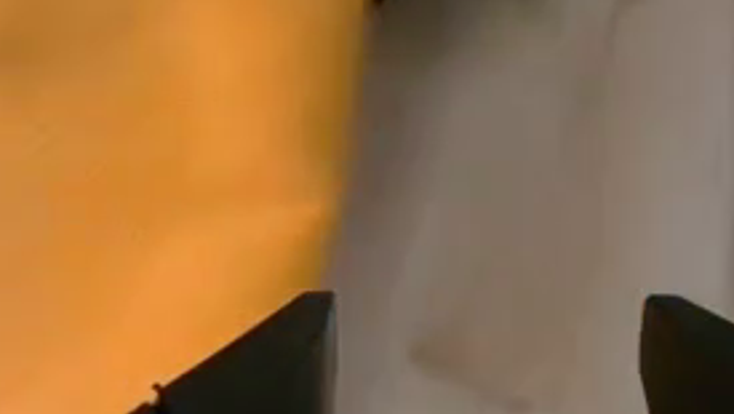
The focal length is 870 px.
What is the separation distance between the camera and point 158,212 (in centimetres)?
20.4

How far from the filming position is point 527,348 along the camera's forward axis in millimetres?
219

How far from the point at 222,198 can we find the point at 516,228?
80 millimetres

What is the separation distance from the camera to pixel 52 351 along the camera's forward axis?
18.6cm

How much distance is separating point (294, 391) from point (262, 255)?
0.392 ft

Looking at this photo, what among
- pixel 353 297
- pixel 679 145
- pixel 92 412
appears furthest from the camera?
pixel 679 145

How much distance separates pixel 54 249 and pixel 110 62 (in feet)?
0.17

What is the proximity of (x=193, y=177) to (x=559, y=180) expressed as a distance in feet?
0.34

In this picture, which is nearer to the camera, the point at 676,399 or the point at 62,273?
the point at 676,399

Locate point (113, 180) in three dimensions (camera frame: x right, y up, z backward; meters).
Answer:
(-0.059, 0.006, -0.205)

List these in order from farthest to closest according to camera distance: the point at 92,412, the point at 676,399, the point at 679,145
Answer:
1. the point at 679,145
2. the point at 92,412
3. the point at 676,399

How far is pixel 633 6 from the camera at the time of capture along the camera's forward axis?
28.6cm

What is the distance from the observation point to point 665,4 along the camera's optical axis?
0.956 feet

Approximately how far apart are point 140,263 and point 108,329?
17mm

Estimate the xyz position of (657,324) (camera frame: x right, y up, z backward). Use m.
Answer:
(0.034, -0.014, -0.099)

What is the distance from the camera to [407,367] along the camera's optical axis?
0.682 feet

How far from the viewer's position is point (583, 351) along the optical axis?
0.734 feet

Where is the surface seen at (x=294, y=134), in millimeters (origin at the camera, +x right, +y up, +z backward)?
(-17, 18, -210)

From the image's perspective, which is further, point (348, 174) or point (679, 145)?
point (679, 145)

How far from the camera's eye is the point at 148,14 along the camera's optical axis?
0.735 ft

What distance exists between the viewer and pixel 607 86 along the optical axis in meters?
0.27

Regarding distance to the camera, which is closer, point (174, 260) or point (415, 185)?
point (174, 260)

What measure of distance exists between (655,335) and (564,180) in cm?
15.0
